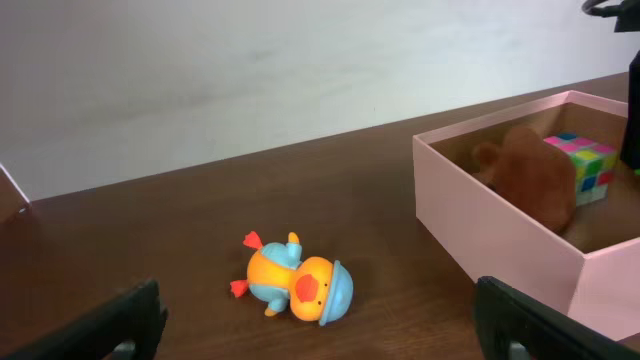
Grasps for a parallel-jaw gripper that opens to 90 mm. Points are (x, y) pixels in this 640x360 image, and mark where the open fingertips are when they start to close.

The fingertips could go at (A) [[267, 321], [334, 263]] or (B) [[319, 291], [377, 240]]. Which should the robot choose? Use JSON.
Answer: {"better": "A", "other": "finger_hits_object"}

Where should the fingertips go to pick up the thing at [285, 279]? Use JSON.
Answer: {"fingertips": [[271, 318], [318, 250]]}

